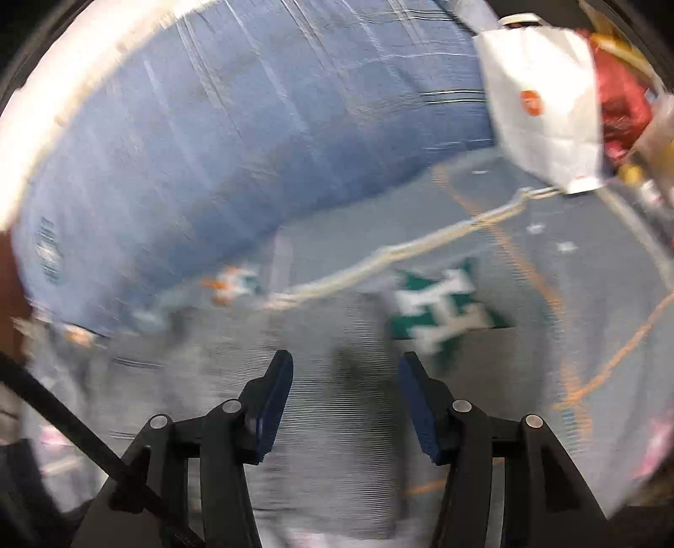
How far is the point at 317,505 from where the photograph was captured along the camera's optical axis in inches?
5.96

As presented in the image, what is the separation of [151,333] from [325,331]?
0.274m

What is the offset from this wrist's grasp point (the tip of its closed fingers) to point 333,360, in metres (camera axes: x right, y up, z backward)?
(-0.010, -0.025, -0.091)

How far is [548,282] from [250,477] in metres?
0.324

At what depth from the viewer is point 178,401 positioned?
22.7 cm

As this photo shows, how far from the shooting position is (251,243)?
401mm

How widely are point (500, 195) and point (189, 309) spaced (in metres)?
0.450

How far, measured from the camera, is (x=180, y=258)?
0.383m

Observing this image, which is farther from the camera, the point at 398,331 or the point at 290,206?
the point at 290,206

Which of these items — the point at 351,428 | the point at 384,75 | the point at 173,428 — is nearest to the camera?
the point at 173,428

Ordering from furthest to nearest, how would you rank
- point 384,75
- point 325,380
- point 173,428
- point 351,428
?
point 384,75, point 325,380, point 351,428, point 173,428

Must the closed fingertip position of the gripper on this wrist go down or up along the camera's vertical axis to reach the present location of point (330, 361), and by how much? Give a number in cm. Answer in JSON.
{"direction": "down", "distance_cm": 2.6}

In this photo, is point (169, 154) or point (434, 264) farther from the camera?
point (169, 154)

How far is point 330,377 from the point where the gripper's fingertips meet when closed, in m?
0.092

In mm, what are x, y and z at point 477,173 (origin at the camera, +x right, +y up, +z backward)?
(190, 165, -306)

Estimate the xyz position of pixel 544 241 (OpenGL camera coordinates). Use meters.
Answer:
(0.209, 0.050, -0.208)

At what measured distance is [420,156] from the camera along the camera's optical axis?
0.348 metres

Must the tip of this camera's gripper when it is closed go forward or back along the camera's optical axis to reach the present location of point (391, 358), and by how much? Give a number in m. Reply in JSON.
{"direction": "forward", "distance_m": 0.073}

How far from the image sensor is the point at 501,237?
0.749 ft

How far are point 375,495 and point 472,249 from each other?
0.770 ft

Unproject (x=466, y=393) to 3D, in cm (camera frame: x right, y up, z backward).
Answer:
(9.2, -7.8, -16.7)

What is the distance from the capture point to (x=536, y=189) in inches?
9.85

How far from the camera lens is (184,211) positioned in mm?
342

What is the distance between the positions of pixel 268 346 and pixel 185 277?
271 millimetres

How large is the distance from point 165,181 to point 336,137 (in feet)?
0.895

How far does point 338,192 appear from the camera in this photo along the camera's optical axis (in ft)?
1.214
